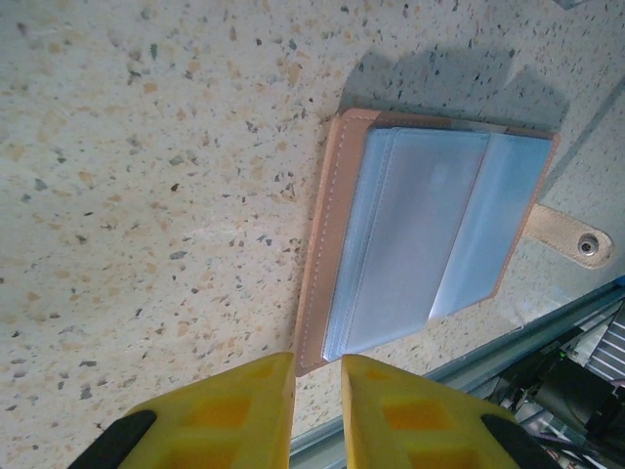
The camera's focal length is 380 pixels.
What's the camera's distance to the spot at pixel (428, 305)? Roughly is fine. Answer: 0.18 m.
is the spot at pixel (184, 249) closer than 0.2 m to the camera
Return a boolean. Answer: True
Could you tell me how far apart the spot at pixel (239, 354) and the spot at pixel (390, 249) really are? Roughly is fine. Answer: 0.07 m.
